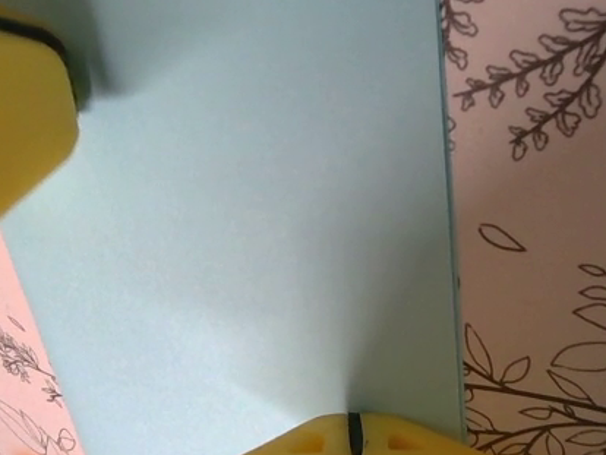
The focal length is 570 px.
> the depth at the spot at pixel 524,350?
About 70 millimeters
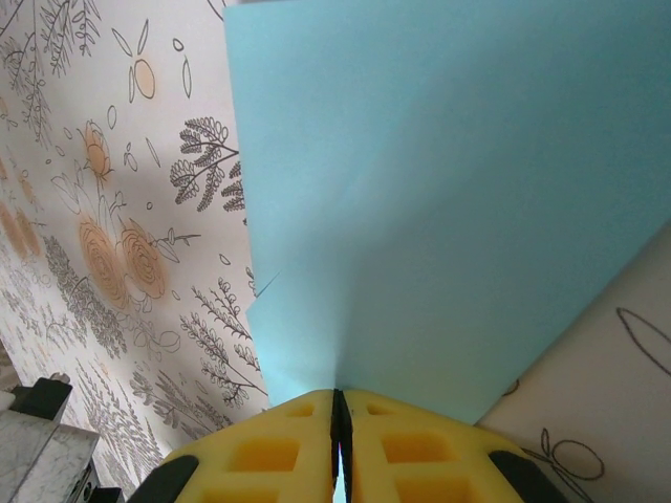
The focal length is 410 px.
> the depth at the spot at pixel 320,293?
About 87 millimeters
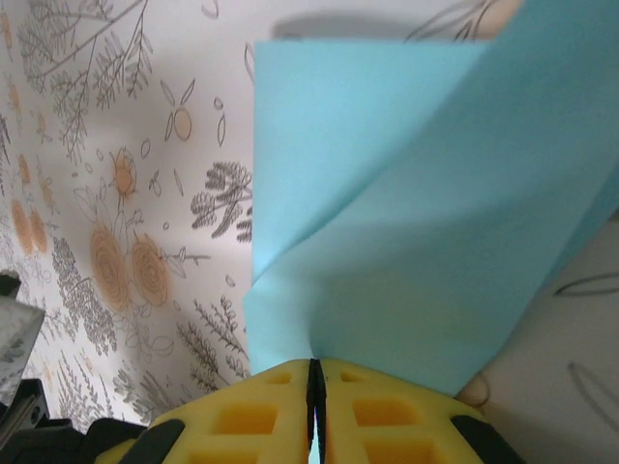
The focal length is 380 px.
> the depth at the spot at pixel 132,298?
About 163 millimeters
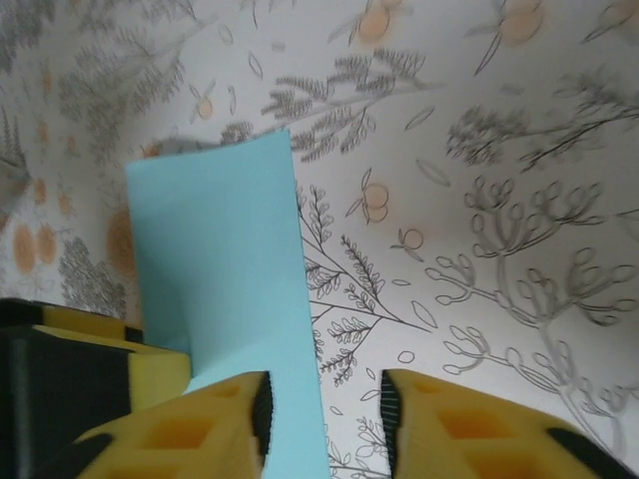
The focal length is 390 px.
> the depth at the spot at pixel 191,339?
About 191 millimeters
